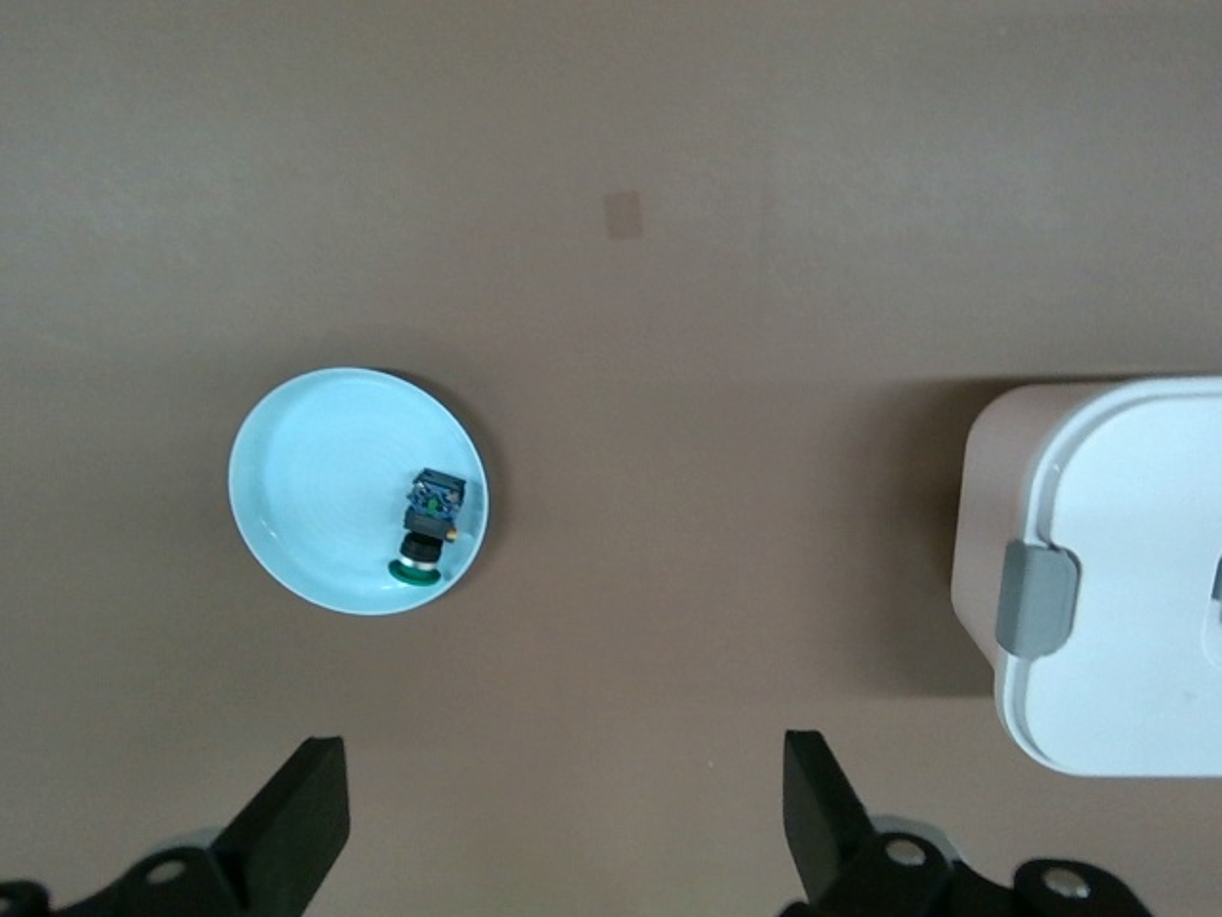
Q1. Does the blue plate measure less than 0.3 m from side to side? Yes or no?
A1. Yes

